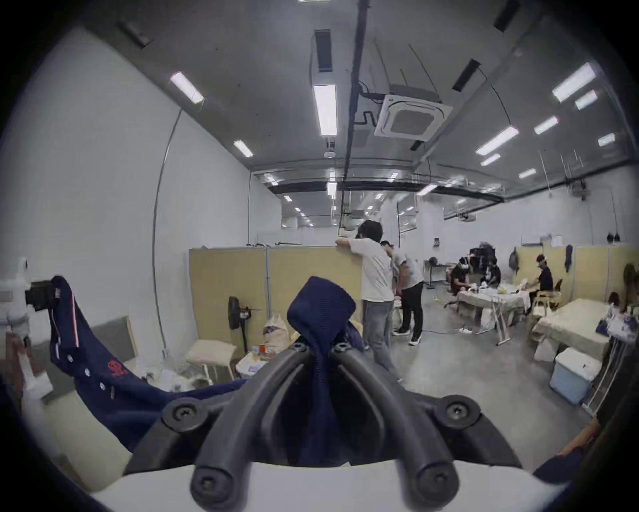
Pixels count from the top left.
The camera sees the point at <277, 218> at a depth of 579 centimeters.
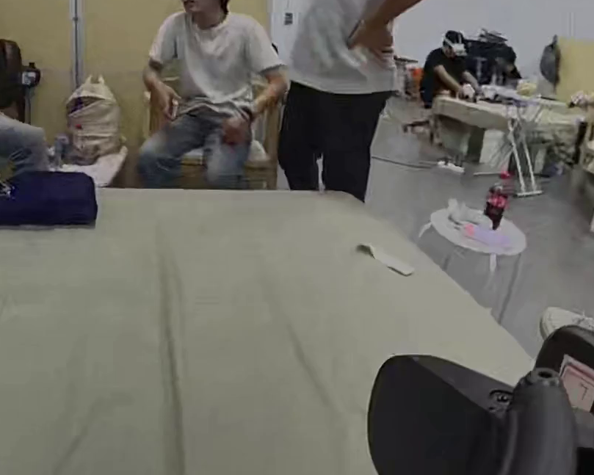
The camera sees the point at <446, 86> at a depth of 446 centimeters.
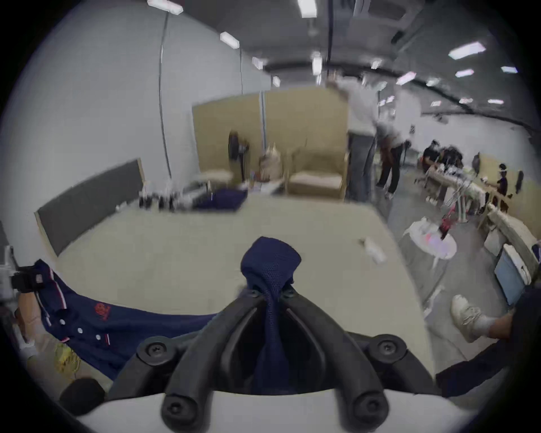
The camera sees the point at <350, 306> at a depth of 33 centimeters.
